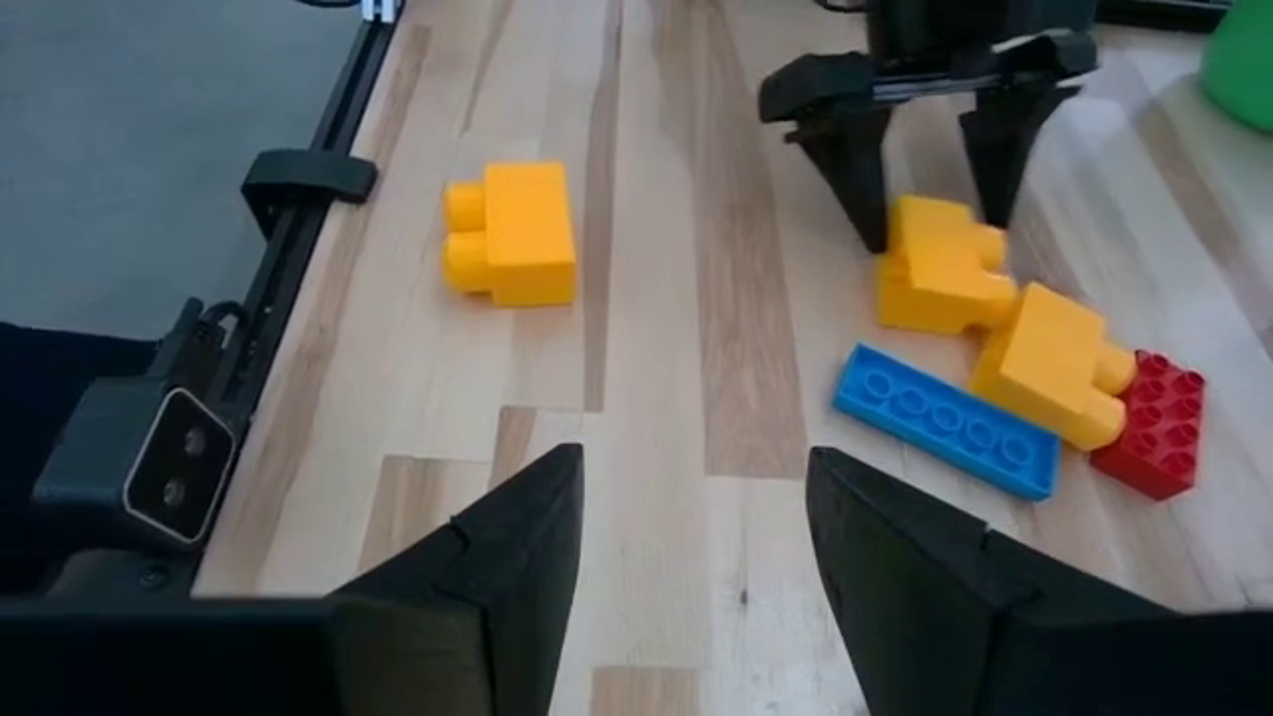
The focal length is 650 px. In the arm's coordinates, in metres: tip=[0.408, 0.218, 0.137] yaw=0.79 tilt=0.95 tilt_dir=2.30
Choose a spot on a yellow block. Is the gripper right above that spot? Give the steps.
Yellow block: at (935, 269)
Where the gripper would land: (628, 640)
Offset right in the image ≈ 0.145 m
Offset up in the image ≈ 0.165 m
Image right, in the arm's axes = (cos(yaw), sin(yaw)) = (cos(0.79), sin(0.79)) = (0.704, 0.710)
Image up, in the arm's axes = (-sin(yaw), cos(yaw)) = (-0.710, 0.704)
Move = offset right × image right + offset up × image up = 0.145 × (0.704, 0.710) + 0.165 × (-0.710, 0.704) = (-0.015, 0.219) m
New position = tip + move = (0.408, 0.218) + (-0.015, 0.219) = (0.393, 0.437) m
Distance to move = √((-0.015)² + 0.219²) = 0.220 m
Lined up (within 0.02 m)? 0.220 ≥ 0.02, so no
